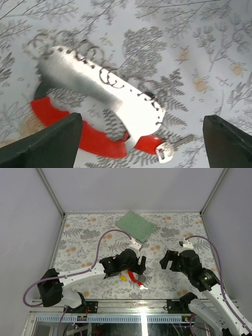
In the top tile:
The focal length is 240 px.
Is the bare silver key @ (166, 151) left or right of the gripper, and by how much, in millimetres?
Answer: 27 to the right
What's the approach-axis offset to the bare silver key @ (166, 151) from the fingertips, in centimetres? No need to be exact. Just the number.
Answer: 5
